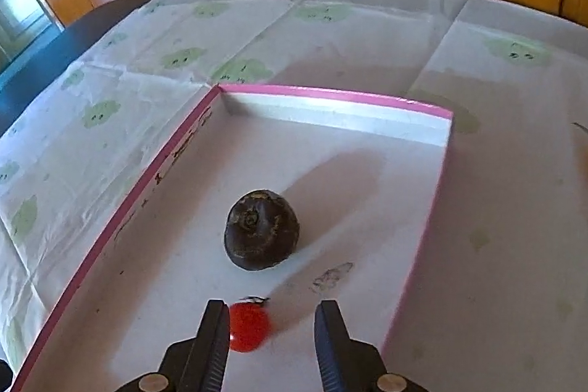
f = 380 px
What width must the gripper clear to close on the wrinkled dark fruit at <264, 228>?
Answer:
1.7 inches
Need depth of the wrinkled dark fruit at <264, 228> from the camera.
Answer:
7.9 inches
